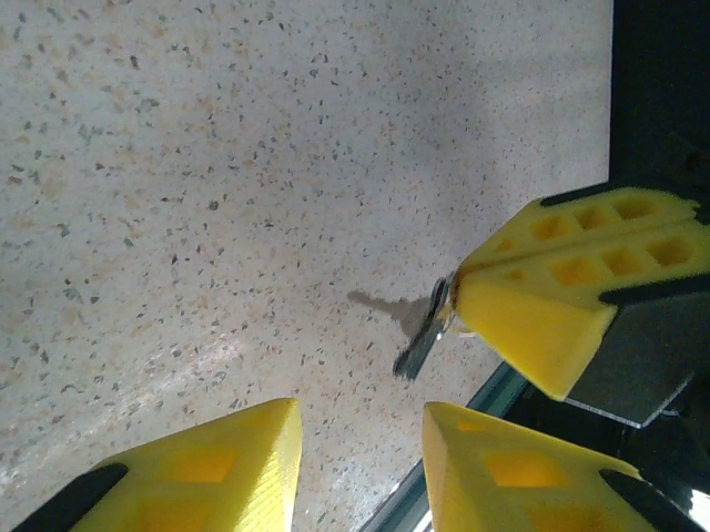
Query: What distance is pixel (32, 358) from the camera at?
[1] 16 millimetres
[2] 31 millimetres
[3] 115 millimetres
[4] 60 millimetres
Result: [3] 115 millimetres
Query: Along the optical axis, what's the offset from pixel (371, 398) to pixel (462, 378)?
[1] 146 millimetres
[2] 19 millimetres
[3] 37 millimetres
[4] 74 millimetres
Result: [4] 74 millimetres
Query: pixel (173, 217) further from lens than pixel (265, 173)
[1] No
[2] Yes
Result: [1] No
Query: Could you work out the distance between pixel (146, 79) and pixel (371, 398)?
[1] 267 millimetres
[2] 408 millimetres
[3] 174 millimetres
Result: [3] 174 millimetres
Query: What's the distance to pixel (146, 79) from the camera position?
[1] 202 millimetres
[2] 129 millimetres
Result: [2] 129 millimetres
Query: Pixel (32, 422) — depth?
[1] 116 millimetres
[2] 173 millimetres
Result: [1] 116 millimetres
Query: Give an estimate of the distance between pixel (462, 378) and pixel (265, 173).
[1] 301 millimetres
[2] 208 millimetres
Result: [2] 208 millimetres
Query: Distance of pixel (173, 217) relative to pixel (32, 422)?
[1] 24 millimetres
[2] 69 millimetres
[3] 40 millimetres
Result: [2] 69 millimetres
